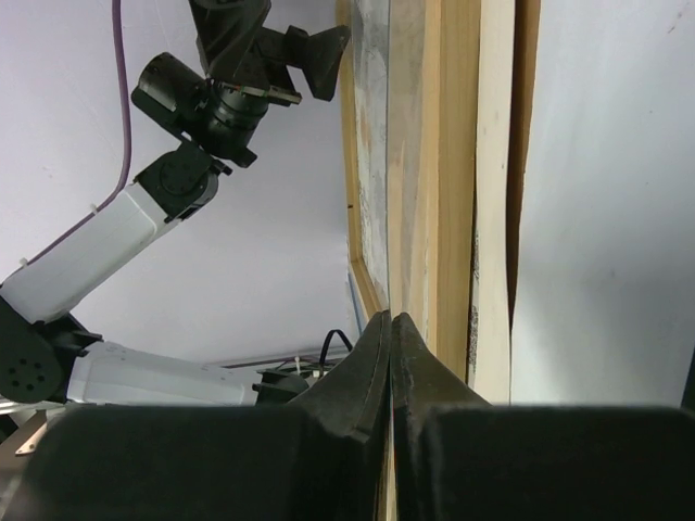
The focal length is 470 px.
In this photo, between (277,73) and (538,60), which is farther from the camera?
(277,73)

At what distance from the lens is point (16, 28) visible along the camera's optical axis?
56.0cm

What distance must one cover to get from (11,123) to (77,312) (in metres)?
0.32

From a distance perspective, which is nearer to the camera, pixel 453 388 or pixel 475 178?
pixel 453 388

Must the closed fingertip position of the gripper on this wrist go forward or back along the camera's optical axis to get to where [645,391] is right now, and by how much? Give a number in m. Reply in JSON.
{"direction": "back", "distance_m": 0.056}

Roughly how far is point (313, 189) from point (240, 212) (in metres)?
0.12

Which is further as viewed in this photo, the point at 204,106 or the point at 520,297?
the point at 204,106

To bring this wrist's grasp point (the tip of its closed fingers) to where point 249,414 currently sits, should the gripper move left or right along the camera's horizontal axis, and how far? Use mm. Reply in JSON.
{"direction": "left", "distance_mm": 22}

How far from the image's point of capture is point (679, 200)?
79mm

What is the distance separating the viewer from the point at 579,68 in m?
0.11

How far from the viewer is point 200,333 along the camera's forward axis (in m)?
0.89

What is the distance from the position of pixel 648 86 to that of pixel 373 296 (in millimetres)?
434

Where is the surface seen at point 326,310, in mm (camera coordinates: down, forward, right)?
(96, 899, -38)

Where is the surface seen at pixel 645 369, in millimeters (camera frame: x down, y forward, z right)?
(23, 92, 63)

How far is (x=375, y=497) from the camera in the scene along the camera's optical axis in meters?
0.06

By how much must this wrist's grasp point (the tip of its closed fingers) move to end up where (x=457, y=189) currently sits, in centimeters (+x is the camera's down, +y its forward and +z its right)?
(-5.0, 4.3, 3.1)

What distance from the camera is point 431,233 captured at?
0.675 feet

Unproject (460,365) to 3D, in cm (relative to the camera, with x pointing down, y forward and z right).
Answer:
(5.0, 22.1, 5.5)

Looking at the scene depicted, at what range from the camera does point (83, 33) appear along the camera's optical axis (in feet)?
1.87

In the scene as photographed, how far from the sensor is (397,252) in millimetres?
368

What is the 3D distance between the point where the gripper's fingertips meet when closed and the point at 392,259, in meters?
0.25

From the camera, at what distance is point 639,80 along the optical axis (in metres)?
0.09

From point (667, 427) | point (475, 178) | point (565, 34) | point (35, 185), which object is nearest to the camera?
point (667, 427)

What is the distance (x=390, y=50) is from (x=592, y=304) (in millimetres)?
270

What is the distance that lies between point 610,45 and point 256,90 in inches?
15.59

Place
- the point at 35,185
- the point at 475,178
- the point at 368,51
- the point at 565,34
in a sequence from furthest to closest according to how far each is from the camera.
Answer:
the point at 35,185
the point at 368,51
the point at 475,178
the point at 565,34

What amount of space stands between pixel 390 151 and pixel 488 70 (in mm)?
199
